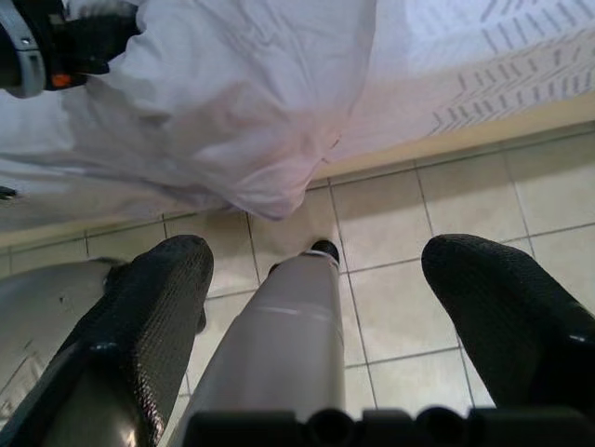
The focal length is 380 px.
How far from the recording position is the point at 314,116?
33.6cm

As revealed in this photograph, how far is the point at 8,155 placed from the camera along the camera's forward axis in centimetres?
37.3

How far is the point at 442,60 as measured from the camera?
1.212 ft

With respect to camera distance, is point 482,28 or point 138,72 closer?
point 138,72

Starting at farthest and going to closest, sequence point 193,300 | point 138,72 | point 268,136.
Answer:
point 268,136, point 138,72, point 193,300

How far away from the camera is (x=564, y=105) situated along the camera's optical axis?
526 millimetres

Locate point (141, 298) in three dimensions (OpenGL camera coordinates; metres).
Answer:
(-0.028, -0.014, -0.067)

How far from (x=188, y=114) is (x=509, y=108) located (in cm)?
41.1

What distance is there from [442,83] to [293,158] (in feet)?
0.59

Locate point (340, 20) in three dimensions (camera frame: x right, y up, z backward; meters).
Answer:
(0.035, 0.167, -0.313)

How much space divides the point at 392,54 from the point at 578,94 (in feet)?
1.01

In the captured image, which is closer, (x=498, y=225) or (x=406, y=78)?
(x=406, y=78)

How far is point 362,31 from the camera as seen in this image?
345 mm

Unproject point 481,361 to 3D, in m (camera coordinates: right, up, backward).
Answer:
(0.039, -0.030, -0.081)

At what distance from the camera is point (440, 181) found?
76.4cm

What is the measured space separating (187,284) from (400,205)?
718mm

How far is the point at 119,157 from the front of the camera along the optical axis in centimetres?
38.5

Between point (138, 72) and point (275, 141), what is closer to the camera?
point (138, 72)

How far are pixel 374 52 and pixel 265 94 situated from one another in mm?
132

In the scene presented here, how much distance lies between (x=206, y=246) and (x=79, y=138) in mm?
338

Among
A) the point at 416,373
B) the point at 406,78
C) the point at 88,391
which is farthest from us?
the point at 416,373

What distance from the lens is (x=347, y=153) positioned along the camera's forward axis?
1.681 feet

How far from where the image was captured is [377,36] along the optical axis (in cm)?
35.8
